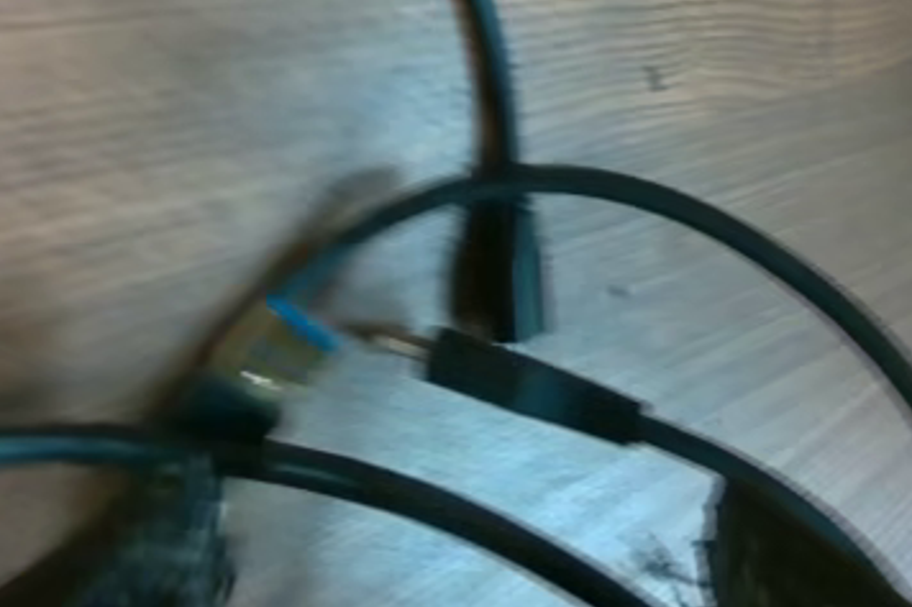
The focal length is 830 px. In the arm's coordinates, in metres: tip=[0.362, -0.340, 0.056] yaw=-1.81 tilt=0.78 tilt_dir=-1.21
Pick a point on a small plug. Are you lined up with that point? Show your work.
Small plug: at (498, 303)
Where the gripper would land if lowered vertically: (242, 395)
Gap right in the picture ≈ 0.061 m
Gap up in the picture ≈ 0.010 m
Picture right, in the arm's axes = (cos(yaw), sin(yaw)) = (cos(-1.81), sin(-1.81)) = (-0.237, -0.972)
Picture up, in the arm's axes = (-sin(yaw), cos(yaw)) = (0.972, -0.237)
Move = gap right × picture right + gap up × picture up = 0.061 × (-0.237, -0.972) + 0.010 × (0.972, -0.237) = (-0.005, -0.062) m
Target = tip + move = (0.362, -0.340) + (-0.005, -0.062) = (0.357, -0.402) m
Length of the move = √((-0.005)² + (-0.062)²) = 0.062 m
Lined up (within 0.02 m)? 0.062 ≥ 0.02, so no
